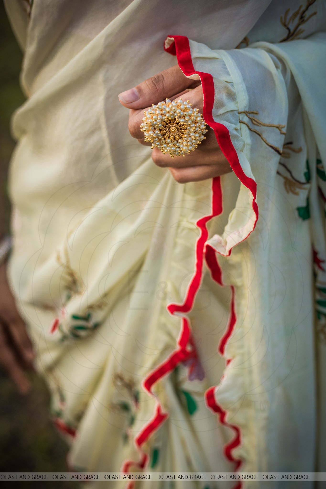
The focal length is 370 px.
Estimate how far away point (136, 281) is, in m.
0.377
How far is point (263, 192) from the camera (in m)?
0.318
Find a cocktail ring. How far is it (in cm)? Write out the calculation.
Pixel: (173, 127)
Edges: (142, 120), (204, 133)
Span in the image = sqrt((204 - 142)^2 + (133 - 120)^2) = 63 px
Actual span: about 4.8 cm
Distance from the camera = focal length * actual span / span in the image = 370 * 4.8 / 63 = 28.2 cm
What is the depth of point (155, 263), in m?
0.366
